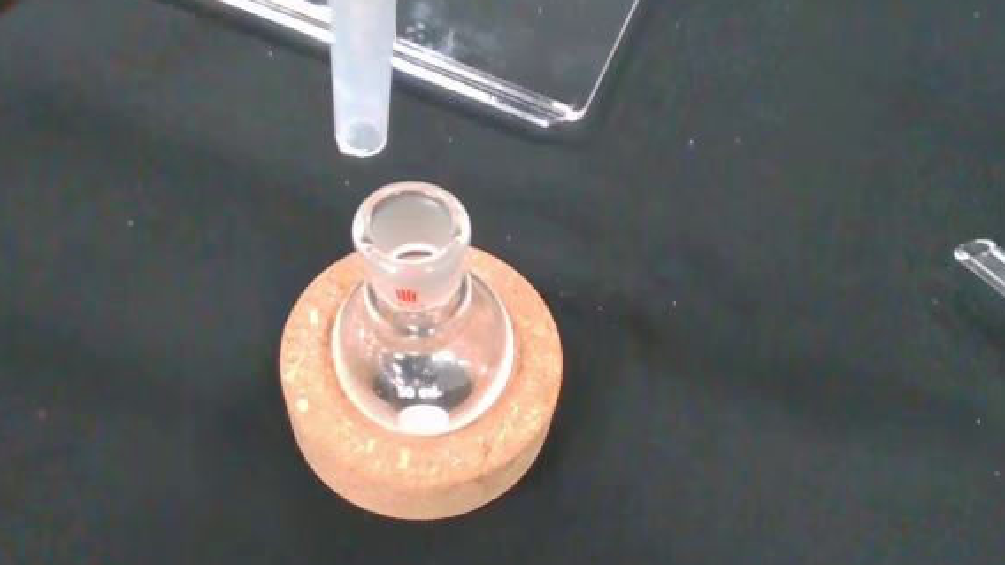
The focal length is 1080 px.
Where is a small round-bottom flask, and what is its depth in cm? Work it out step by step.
Location: (423, 340)
Opposite edges: (334, 343), (483, 283)
Apparent size = sqrt((483 - 334)**2 + (343 - 283)**2) = 161 px
True size ~ 4.3 cm
Depth = focal length * true size / apparent size = 1080 * 4.3 / 161 = 28.8 cm
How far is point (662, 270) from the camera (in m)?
0.36
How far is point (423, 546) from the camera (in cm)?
30.8
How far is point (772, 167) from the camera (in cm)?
39.1
